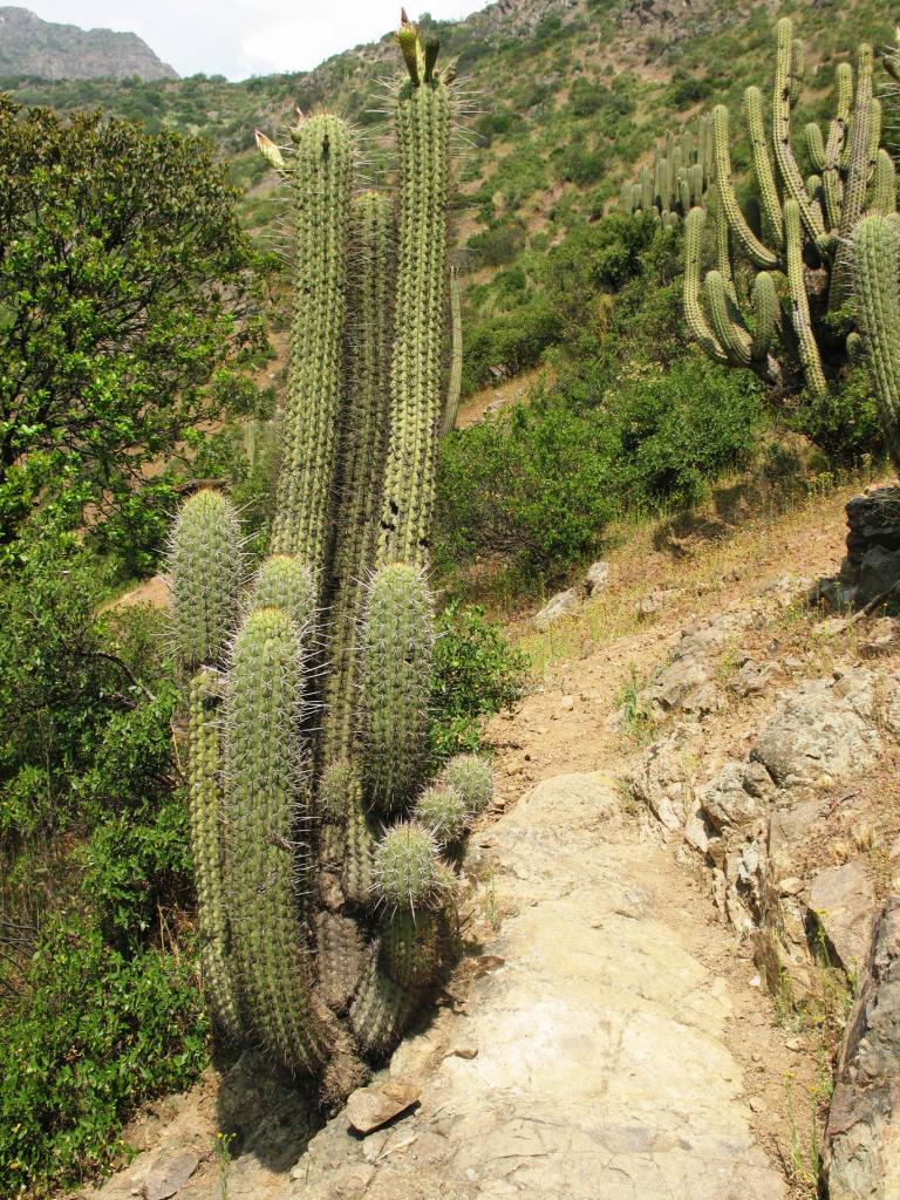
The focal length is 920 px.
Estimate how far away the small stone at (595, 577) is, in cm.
913.3
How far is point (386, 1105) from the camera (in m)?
3.51
